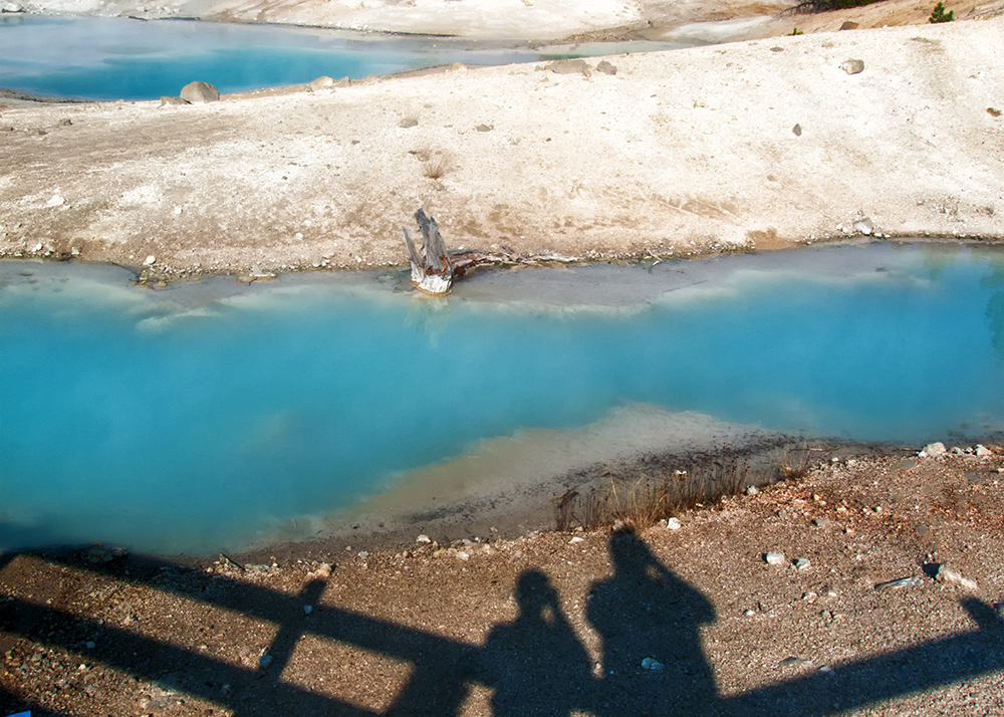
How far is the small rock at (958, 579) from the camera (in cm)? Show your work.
Edge pixels: (937, 570), (977, 587)
Real size ≈ 33.4 cm
Size in pixels = √((977 - 937)² + (587 - 570)²) = 43 px
Focal length ≈ 730 px
Distance = focal length · real size / size in pixels = 730 · 33.4 / 43 = 567.0 cm
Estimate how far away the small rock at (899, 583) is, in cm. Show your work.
Edge pixels: (875, 587), (922, 580)
Real size ≈ 36.8 cm
Size in pixels = √((922 - 875)² + (587 - 580)²) = 48 px
Distance = focal length · real size / size in pixels = 730 · 36.8 / 48 = 559.7 cm
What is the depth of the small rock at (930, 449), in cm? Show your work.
Edge pixels: (917, 455), (945, 447)
Real size ≈ 30.1 cm
Size in pixels = √((945 - 917)² + (455 - 447)²) = 29 px
Distance = focal length · real size / size in pixels = 730 · 30.1 / 29 = 757.7 cm
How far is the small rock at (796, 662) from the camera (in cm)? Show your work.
Edge pixels: (778, 662), (813, 663)
Real size ≈ 23.4 cm
Size in pixels = √((813 - 778)² + (663 - 662)²) = 35 px
Distance = focal length · real size / size in pixels = 730 · 23.4 / 35 = 488.1 cm
